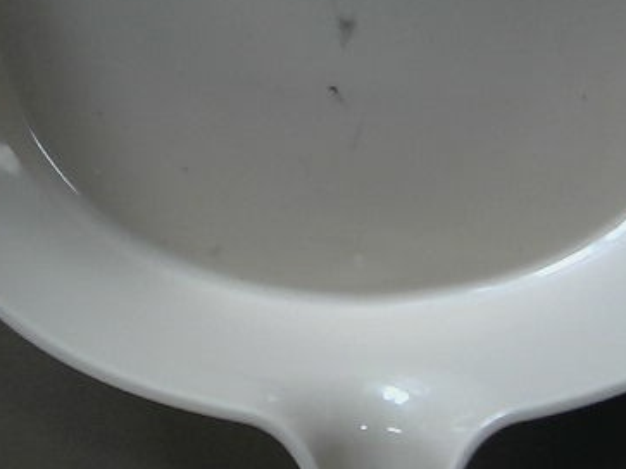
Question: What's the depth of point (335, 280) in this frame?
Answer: 8.0 in.

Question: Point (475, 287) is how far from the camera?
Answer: 8.0 in.

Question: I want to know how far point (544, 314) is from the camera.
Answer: 7.8 in.

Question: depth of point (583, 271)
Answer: 8.0 in.

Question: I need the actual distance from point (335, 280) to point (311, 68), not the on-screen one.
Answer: 2.1 in.

